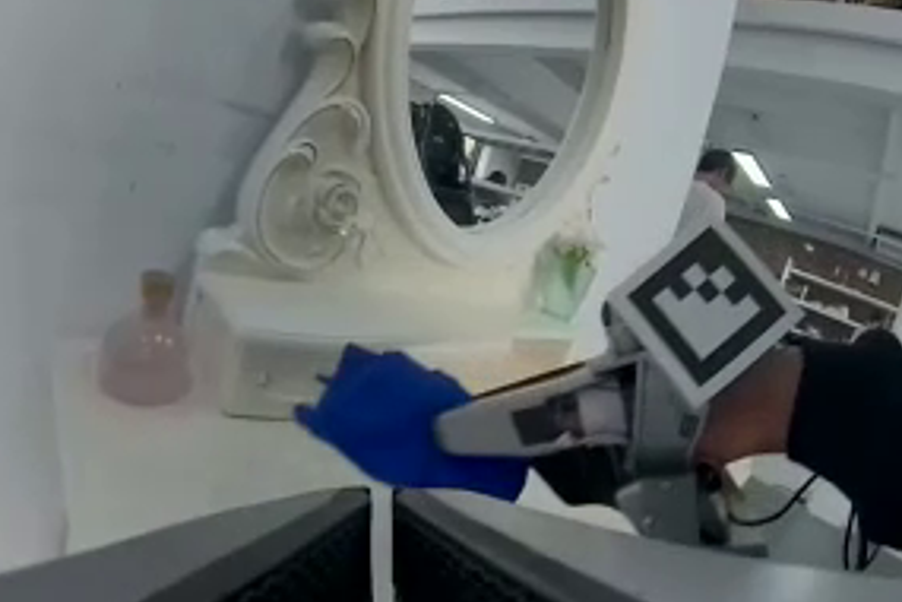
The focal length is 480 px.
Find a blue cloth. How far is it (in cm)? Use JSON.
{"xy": [378, 413], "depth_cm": 27.3}
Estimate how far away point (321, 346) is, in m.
0.388
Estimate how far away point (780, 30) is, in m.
2.380
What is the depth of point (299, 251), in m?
0.500
